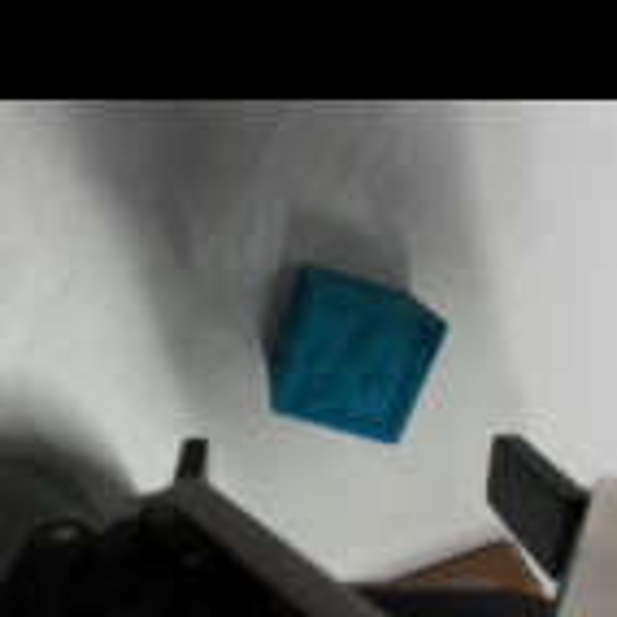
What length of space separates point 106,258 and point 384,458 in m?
0.17

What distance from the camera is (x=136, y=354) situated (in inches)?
9.69

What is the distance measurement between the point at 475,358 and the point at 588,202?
83 millimetres

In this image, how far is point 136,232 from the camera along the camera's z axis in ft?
0.78

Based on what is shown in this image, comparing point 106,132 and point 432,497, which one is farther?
point 432,497

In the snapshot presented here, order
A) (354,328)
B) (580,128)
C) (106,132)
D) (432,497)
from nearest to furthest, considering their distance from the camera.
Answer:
(354,328)
(106,132)
(580,128)
(432,497)

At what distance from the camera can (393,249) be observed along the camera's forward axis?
0.25 metres

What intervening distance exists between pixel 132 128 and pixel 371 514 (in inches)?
8.80

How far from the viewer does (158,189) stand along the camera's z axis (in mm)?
234

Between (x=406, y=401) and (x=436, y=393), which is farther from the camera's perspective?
(x=436, y=393)

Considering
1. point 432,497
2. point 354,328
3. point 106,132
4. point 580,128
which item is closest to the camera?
point 354,328

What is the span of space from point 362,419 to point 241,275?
86 millimetres

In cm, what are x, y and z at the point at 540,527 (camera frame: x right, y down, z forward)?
(5.4, 5.2, 12.5)

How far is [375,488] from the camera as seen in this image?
0.28 metres

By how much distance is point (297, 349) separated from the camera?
204 mm

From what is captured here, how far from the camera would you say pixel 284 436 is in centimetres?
26.3

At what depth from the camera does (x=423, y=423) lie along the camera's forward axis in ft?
0.89

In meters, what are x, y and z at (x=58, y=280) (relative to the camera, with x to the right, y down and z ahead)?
(-0.115, -0.014, 0.235)

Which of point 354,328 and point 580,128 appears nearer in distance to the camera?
point 354,328

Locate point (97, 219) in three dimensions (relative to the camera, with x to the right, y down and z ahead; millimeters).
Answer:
(-94, -40, 233)

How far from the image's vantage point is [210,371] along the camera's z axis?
25.2 centimetres

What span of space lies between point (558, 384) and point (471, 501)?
7.5cm

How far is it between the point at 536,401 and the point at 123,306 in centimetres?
20.9
